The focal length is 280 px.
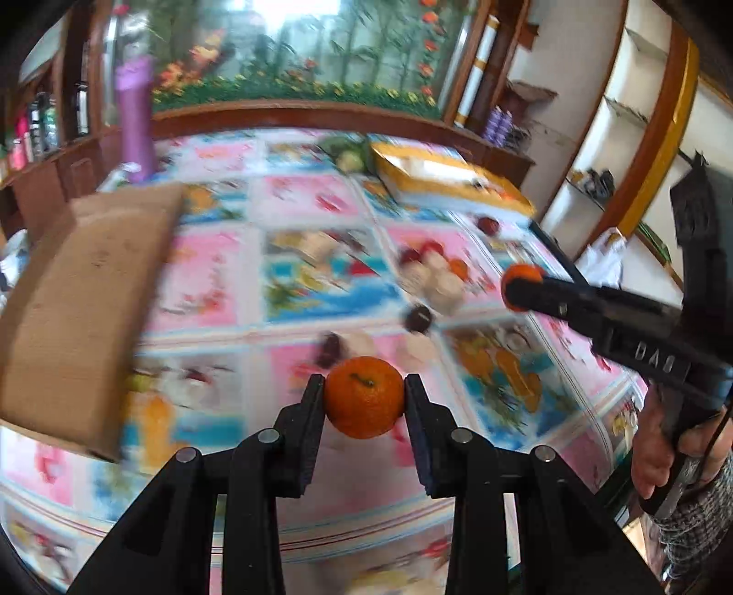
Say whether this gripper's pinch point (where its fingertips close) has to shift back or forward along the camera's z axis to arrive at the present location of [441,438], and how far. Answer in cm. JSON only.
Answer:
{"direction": "back", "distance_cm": 5.6}

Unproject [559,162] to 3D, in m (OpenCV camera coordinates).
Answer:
(1.124, -0.845, 1.178)

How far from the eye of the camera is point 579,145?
2.810 ft

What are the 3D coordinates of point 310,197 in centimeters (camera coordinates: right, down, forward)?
(-7.3, -14.8, 35.2)

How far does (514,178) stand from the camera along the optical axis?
142.0cm

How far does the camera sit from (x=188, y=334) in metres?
0.19

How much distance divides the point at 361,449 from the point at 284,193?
32.6cm

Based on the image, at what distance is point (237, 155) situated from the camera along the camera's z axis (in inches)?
16.52

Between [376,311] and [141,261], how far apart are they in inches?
9.43

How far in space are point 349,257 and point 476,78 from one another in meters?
1.68

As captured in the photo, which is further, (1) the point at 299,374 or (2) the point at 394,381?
(1) the point at 299,374

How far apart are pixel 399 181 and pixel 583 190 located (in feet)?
3.98

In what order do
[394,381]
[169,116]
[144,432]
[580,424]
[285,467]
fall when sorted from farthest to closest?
[169,116] → [580,424] → [144,432] → [394,381] → [285,467]

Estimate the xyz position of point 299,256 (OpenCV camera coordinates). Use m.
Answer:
(-0.065, -0.052, 0.271)

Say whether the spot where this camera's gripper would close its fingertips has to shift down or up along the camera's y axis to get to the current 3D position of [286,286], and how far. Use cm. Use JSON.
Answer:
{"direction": "up", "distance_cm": 5.4}

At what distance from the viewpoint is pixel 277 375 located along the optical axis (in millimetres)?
186

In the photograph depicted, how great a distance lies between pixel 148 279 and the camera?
19.9 cm

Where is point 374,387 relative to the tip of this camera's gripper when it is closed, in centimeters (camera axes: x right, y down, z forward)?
(0.4, -0.5, -2.7)

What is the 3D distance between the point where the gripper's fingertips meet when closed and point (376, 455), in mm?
68

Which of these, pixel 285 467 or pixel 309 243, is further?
pixel 309 243

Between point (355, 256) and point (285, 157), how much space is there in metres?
0.29

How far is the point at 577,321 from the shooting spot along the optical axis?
0.11 metres

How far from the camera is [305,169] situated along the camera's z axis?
1.359 ft

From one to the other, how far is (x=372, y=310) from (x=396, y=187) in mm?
222

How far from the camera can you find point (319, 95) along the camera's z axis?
101.0 centimetres

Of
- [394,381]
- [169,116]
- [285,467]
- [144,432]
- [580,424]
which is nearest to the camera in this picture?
[285,467]

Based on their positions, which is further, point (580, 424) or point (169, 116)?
point (169, 116)
